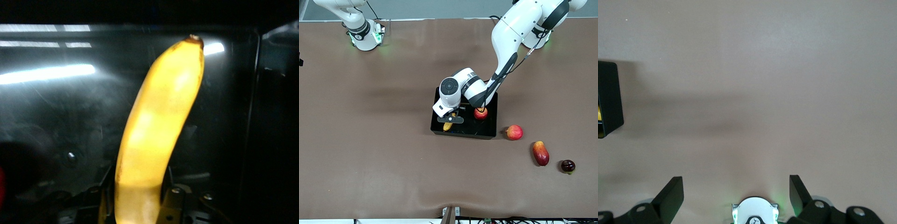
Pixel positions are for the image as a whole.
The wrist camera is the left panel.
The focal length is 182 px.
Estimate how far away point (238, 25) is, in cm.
13.1
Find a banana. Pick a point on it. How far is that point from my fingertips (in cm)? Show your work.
Where the fingertips would meet: at (139, 182), depth: about 16.4 cm
Banana: at (159, 126), depth: about 11.2 cm
Ahead = object depth - fingertip depth = 11.2 - 16.4 = -5.2 cm
Right of the fingertips: about 1.6 cm
Down from the fingertips: about -5.4 cm
Total distance = sqrt(ahead^2 + right^2 + down^2) = sqrt((-5.2)^2 + 1.6^2 + (-5.4)^2) = 7.7 cm
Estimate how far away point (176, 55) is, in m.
0.10
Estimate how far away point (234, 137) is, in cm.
14.8
